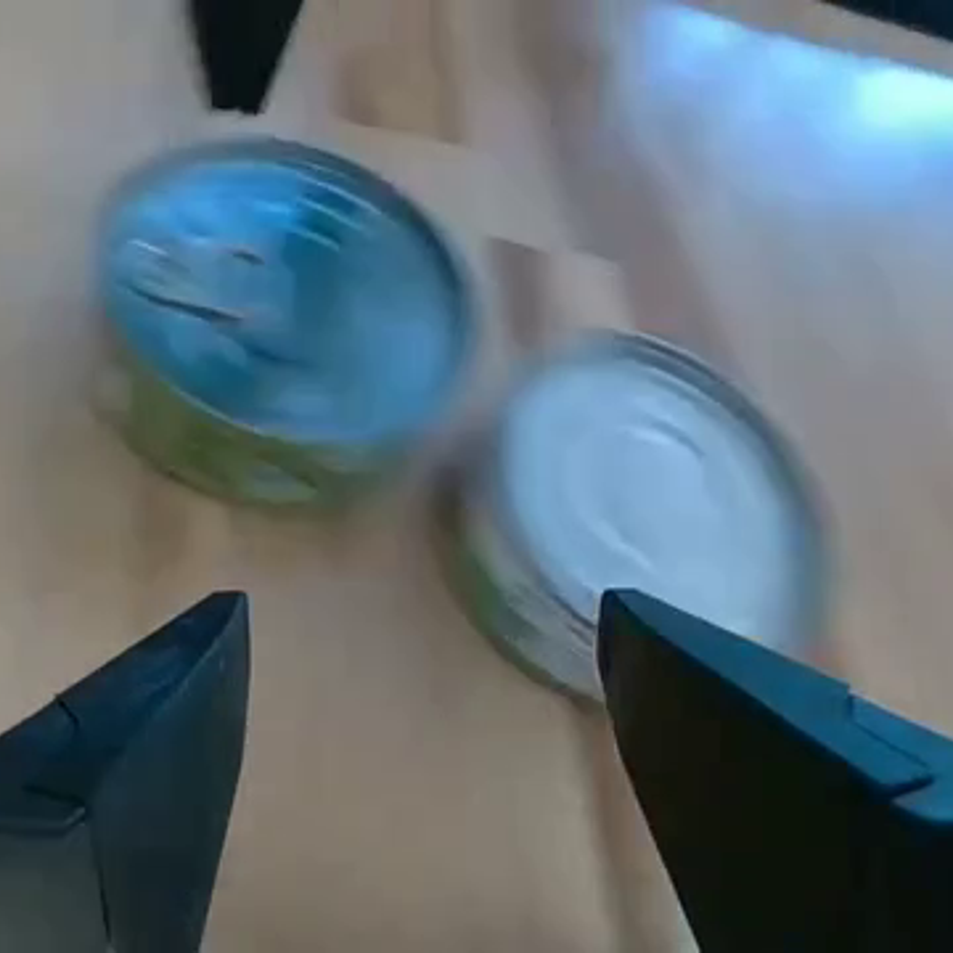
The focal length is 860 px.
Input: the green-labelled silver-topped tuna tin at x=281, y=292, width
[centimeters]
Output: About 8.2 centimetres.
